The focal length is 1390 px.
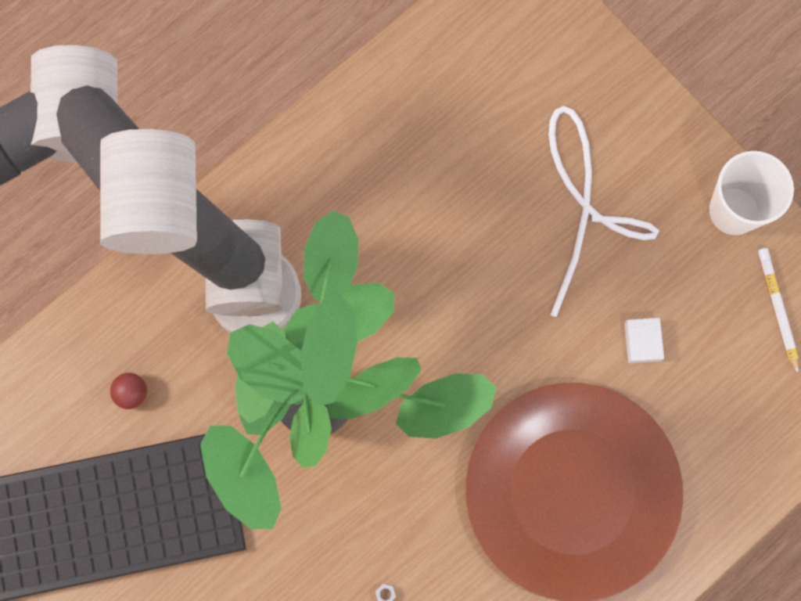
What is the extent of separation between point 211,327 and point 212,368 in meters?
0.045

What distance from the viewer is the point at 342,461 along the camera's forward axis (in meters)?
1.510

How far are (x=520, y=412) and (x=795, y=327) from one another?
323 mm

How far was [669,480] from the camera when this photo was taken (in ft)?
4.904

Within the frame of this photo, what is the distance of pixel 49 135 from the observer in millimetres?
1205

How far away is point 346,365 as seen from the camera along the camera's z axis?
1.185 meters

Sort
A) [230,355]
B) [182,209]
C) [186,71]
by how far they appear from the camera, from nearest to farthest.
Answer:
[182,209] → [230,355] → [186,71]

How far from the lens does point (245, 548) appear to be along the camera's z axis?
1479 millimetres

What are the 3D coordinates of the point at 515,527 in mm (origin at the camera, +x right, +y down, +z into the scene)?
(124, 243, 1492)

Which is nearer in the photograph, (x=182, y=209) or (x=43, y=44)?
(x=182, y=209)

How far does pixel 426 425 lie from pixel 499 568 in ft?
0.904

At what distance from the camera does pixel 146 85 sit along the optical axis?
2452 millimetres

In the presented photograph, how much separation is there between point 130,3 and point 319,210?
108.5 centimetres

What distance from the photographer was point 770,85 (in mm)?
2464

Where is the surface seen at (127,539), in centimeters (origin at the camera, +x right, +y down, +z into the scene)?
(-28.9, 25.3, 147.5)

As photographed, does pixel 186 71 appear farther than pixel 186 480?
Yes

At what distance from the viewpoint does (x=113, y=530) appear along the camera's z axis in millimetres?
1477
